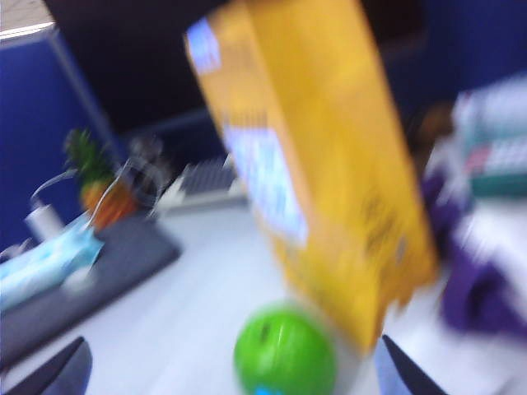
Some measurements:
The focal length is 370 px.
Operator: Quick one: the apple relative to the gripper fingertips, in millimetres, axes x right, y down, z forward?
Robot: (21, 79, 182)
